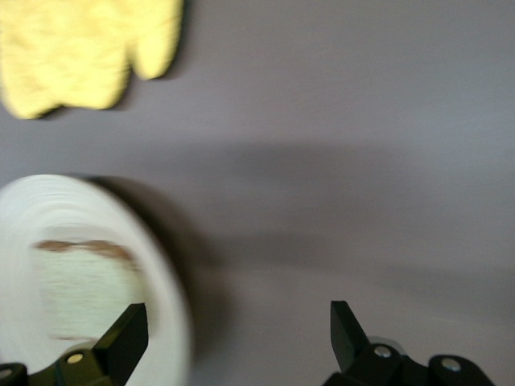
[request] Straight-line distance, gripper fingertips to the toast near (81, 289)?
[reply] 28.6 cm
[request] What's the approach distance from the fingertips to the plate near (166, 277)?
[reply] 13.5 cm
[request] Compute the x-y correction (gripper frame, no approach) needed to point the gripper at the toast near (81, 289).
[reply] Left by 19.6 cm, down by 7.5 cm
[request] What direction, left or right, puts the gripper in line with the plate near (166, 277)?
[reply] Left
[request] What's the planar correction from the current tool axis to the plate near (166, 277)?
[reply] Left by 7.8 cm, down by 3.7 cm
